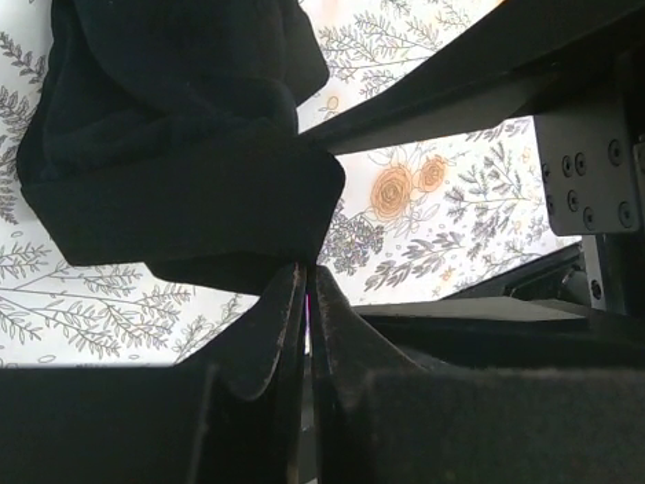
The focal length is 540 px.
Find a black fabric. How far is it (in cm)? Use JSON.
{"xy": [164, 158], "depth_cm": 17.3}
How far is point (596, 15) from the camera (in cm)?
9.8
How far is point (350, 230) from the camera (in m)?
0.381
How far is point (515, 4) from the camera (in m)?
0.114
